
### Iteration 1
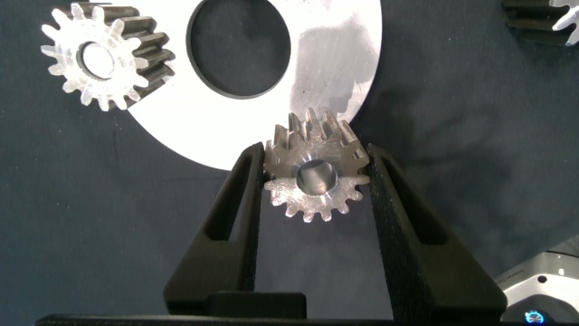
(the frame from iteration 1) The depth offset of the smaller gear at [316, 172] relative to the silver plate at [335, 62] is -2.9 centimeters.

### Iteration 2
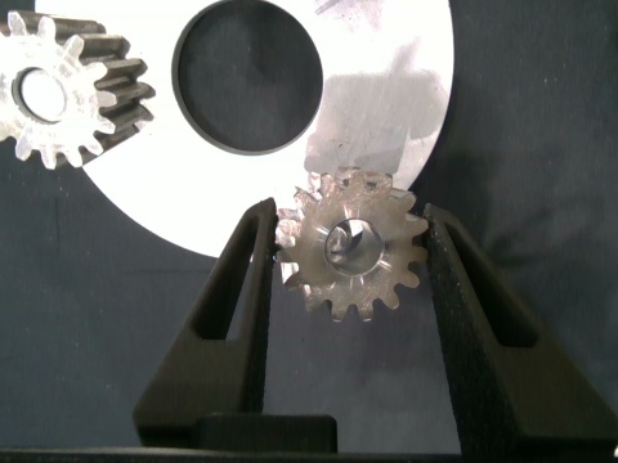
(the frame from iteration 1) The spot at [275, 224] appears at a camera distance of 20.1 centimeters.
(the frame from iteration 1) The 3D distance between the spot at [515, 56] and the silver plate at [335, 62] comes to 9.4 centimeters.
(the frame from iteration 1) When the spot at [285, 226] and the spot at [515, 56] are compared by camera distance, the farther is the spot at [285, 226].
